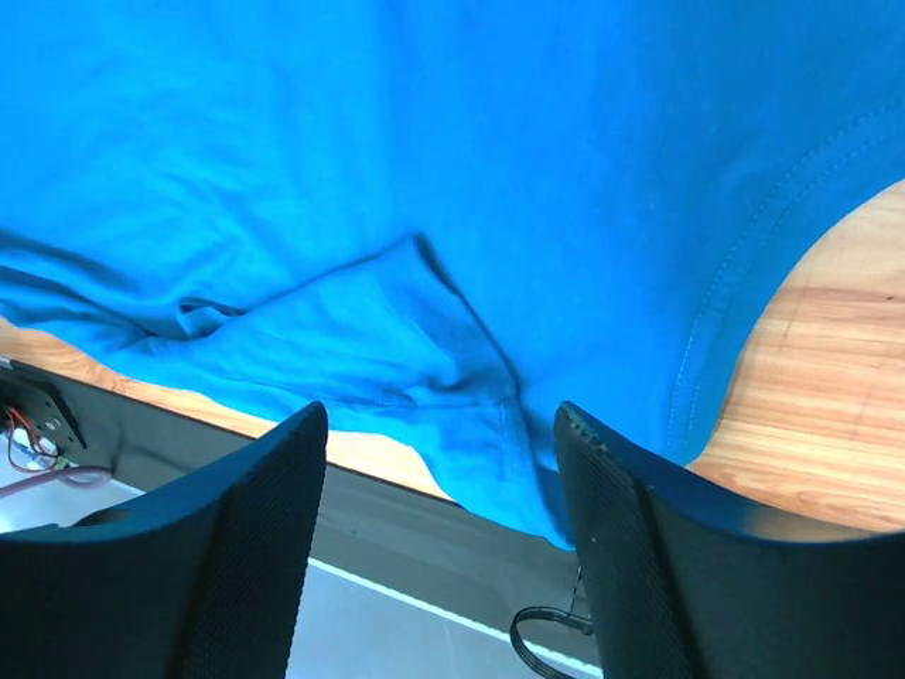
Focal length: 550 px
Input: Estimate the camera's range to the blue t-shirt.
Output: 20.5 centimetres.
